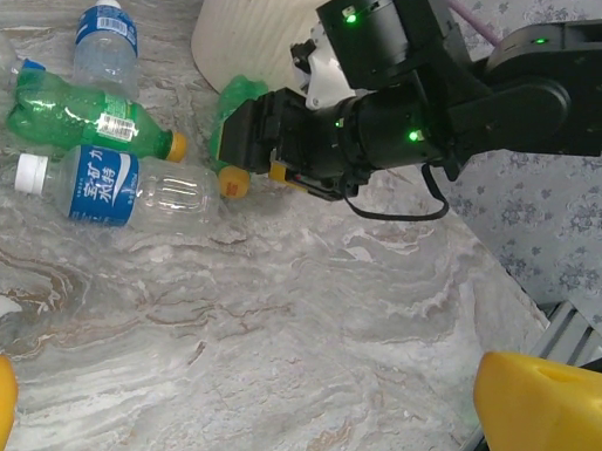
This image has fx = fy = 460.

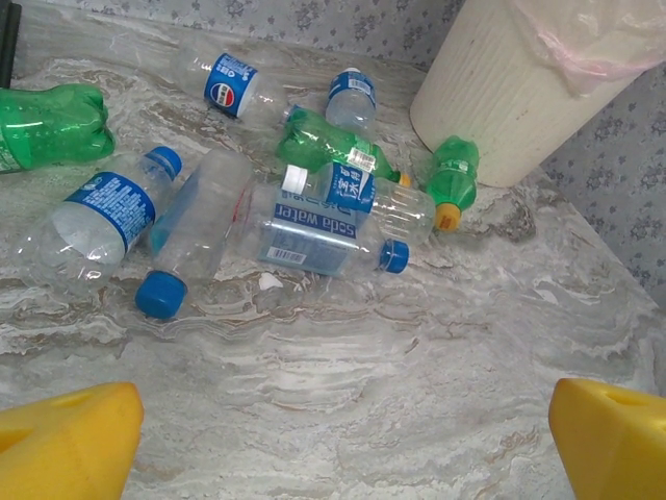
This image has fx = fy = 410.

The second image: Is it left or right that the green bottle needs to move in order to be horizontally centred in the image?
right
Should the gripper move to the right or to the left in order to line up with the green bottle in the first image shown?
left
